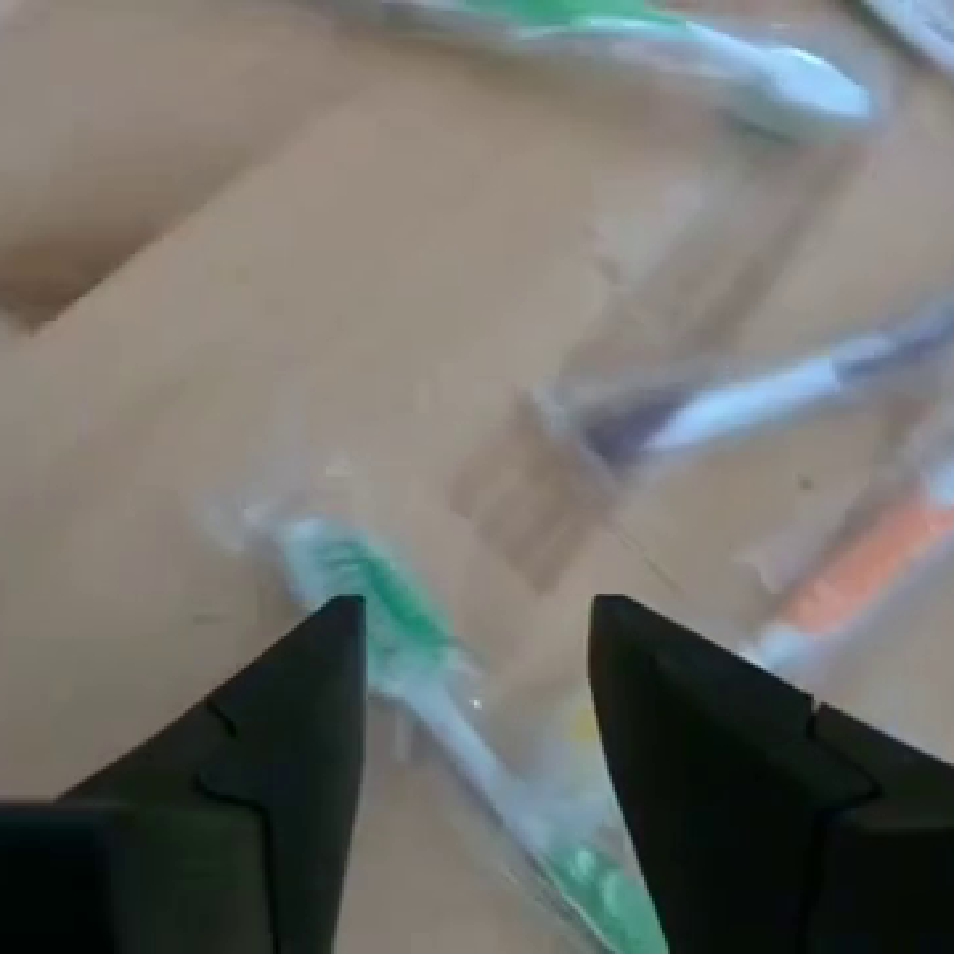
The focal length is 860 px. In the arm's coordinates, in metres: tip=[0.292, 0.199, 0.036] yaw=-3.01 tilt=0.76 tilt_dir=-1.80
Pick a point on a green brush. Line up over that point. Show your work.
Green brush: at (417, 661)
Where the gripper would land: (394, 661)
Offset right in the image ≈ 0.004 m
Offset up in the image ≈ 0.000 m
Image right, in the arm's axes = (cos(yaw), sin(yaw)) = (cos(-3.01), sin(-3.01)) = (-0.991, -0.131)
Image up, in the arm's axes = (-sin(yaw), cos(yaw)) = (0.131, -0.991)
Move = offset right × image right + offset up × image up = 0.004 × (-0.991, -0.131) + 0.000 × (0.131, -0.991) = (-0.004, -0.001) m
New position = tip + move = (0.292, 0.199) + (-0.004, -0.001) = (0.288, 0.198) m
Length of the move = √((-0.004)² + (-0.001)²) = 0.004 m
Already lined up (within 0.02 m)? 0.004 < 0.02, so yes
